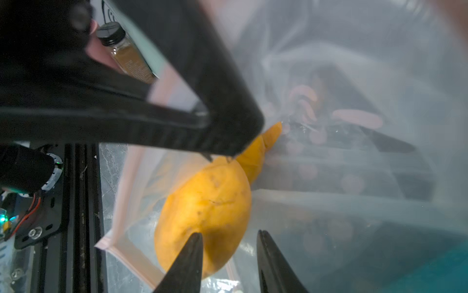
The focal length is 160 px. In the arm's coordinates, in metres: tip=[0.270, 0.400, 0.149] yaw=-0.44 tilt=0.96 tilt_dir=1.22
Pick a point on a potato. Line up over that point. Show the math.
Potato: pixel (207, 203)
Spot straight below the gripper: (231, 239)
Gap right in the picture ≈ -0.013 m
Gap up in the picture ≈ 0.017 m
Picture right, in the arm's axes = (cos(yaw), sin(yaw)) = (cos(-0.44), sin(-0.44)) = (0.905, -0.426)
Picture up, in the arm's axes = (-sin(yaw), cos(yaw)) = (0.426, 0.905)
Move = gap right × picture right + gap up × picture up = -0.013 × (0.905, -0.426) + 0.017 × (0.426, 0.905) = (-0.005, 0.021) m
New position = tip + move = (0.270, 0.400) + (-0.005, 0.021) = (0.265, 0.421) m
Length of the move = √((-0.005)² + 0.021²) = 0.022 m
Lined up to begin with (within 0.02 m)? 0.022 ≥ 0.02, so no
